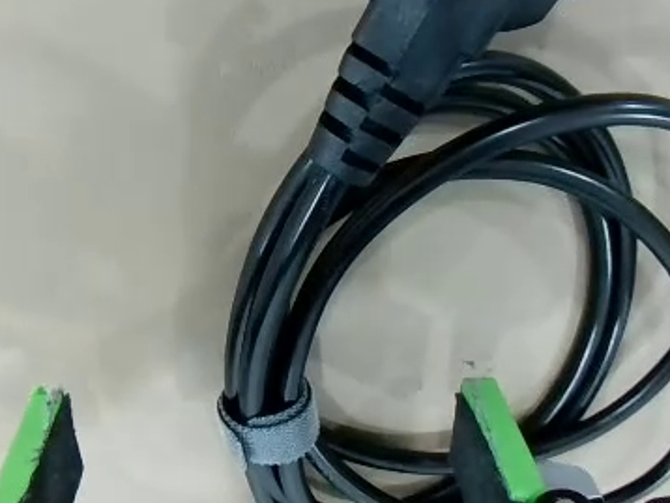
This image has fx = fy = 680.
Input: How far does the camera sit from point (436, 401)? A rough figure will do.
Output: Around 0.17 meters
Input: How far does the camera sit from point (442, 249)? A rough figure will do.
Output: Around 0.15 meters
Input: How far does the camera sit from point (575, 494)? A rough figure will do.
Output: Around 0.10 meters
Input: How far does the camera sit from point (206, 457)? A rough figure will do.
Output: Around 0.16 meters
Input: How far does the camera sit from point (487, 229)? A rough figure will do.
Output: Around 0.15 meters
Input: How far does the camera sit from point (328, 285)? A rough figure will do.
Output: Around 0.13 meters
